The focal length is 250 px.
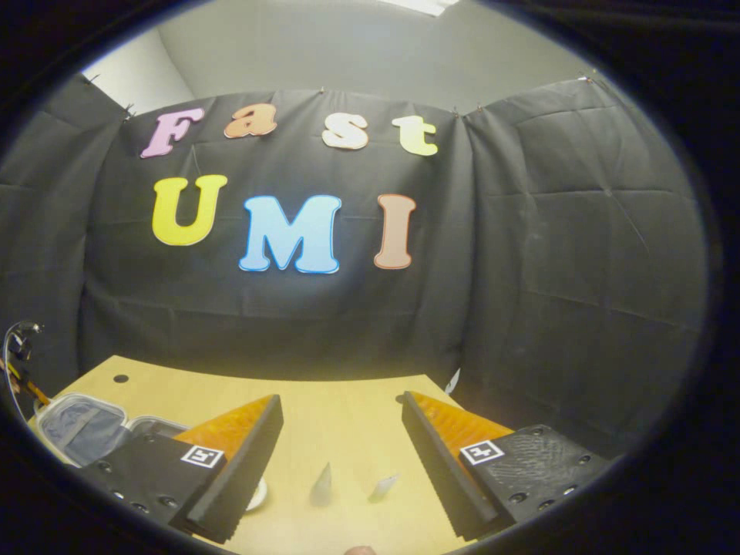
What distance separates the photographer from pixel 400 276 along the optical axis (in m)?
0.855

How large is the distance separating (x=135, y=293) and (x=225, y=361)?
1.521ft

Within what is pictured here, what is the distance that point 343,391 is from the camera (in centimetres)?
61.3

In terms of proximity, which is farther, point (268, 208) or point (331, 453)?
point (268, 208)

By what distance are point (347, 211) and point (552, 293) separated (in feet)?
2.452

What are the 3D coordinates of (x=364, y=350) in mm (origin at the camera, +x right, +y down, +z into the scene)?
(-16, 290, 828)

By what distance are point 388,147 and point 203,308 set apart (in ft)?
3.132

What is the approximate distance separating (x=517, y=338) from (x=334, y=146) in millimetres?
999

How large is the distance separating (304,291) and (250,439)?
0.708 m

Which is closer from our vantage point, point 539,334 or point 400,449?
point 400,449

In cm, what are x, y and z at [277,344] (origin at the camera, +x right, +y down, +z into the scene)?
(-30.6, 25.6, 74.7)

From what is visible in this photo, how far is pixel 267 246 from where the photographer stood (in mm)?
736

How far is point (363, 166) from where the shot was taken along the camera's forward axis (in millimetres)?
813

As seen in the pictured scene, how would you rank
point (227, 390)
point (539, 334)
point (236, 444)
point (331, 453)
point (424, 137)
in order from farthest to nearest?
point (424, 137) → point (539, 334) → point (227, 390) → point (331, 453) → point (236, 444)

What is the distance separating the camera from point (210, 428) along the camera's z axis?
3.22 inches

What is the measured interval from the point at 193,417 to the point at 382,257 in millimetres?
777

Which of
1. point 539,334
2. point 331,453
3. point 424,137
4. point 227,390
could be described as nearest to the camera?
point 331,453

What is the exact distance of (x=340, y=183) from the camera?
0.793m

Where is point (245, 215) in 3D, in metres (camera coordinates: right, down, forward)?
(-0.406, -0.239, 0.715)

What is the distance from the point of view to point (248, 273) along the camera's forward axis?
0.721 m

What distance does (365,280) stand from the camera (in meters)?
0.822

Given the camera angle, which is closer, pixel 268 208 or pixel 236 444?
pixel 236 444

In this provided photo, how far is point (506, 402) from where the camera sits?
25.86 inches
